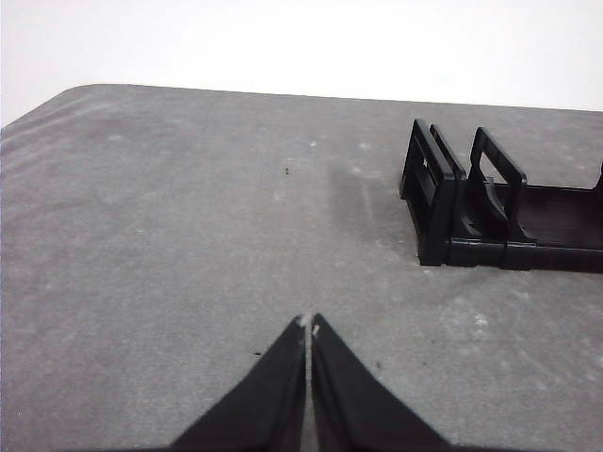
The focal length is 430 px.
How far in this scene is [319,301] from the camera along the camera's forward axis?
0.298m

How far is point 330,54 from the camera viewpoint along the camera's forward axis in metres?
0.674

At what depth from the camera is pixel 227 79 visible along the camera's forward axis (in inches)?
27.45

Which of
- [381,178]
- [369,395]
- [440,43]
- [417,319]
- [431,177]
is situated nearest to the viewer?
[369,395]

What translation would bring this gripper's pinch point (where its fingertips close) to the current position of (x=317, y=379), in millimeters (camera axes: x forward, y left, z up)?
(-20, -1, -7)

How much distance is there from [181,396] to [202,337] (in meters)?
0.042

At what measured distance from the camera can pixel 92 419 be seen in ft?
0.713

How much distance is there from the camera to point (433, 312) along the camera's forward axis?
295 millimetres

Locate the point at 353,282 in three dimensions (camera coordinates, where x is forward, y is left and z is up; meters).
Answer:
(0.317, -0.033, -0.041)

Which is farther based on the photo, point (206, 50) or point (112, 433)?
point (206, 50)

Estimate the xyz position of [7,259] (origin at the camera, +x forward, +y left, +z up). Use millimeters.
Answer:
(320, 225, -24)

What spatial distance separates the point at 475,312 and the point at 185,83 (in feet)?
1.944

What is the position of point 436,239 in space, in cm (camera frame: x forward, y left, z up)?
(32.9, -9.8, -1.0)

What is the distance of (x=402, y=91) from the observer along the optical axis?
2.309ft

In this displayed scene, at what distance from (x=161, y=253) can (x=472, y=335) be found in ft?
0.766

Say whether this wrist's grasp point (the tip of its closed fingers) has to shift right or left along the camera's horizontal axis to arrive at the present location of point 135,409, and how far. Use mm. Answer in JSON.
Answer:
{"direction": "left", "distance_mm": 91}

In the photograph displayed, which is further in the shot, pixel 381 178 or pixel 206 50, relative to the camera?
pixel 206 50

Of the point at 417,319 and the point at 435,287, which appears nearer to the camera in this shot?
the point at 417,319

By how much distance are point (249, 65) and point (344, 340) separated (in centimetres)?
54.3

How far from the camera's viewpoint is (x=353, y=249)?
1.155ft

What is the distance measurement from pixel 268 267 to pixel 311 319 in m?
0.062

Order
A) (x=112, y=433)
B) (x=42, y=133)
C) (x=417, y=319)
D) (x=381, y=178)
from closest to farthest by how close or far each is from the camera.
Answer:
(x=112, y=433), (x=417, y=319), (x=381, y=178), (x=42, y=133)

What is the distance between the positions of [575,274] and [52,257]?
0.404m

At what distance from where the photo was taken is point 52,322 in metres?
0.271

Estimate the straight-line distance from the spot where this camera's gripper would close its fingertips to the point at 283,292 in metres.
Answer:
0.183

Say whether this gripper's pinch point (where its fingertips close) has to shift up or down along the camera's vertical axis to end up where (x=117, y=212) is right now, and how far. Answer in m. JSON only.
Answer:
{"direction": "up", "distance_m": 0.043}

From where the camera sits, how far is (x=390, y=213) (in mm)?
404
